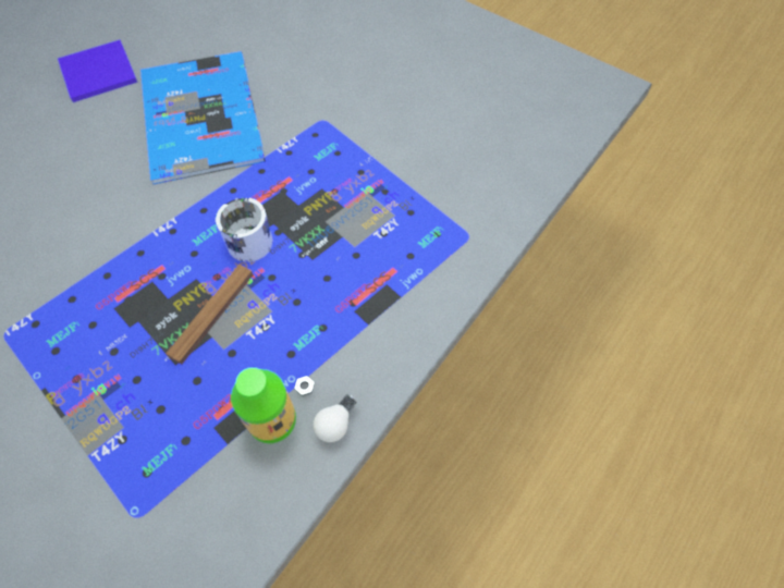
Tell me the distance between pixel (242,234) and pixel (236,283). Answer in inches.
About 2.6 in.

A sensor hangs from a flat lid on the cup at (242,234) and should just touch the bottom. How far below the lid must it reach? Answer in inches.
About 2.3 in.

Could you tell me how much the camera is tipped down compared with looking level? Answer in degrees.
About 60°.

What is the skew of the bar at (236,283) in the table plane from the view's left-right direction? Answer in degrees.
About 60°.

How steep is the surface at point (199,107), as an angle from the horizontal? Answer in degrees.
About 0°.

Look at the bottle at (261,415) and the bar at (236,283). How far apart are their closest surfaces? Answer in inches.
About 4.3 in.

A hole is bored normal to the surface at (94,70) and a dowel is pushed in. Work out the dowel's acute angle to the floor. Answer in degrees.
About 90°.

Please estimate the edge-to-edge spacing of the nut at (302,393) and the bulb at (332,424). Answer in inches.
About 1.3 in.

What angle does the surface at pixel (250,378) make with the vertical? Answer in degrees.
About 90°.

